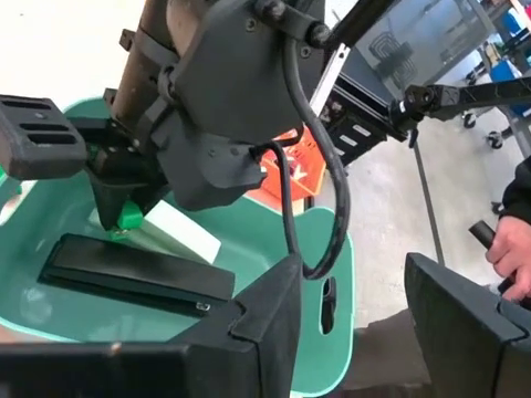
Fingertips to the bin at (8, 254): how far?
The fingertips are 11.1 inches from the bin at (8, 254).
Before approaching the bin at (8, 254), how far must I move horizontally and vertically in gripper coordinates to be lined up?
The alignment correction needed for the bin at (8, 254) in the tool frame is 9.4 inches to the left and 2.7 inches down.
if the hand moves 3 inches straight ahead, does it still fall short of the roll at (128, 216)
Yes
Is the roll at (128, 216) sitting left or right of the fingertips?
Left!
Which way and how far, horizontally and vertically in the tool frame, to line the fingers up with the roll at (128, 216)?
The alignment correction needed for the roll at (128, 216) in the end effector's frame is 6.3 inches to the left and 1.9 inches down.
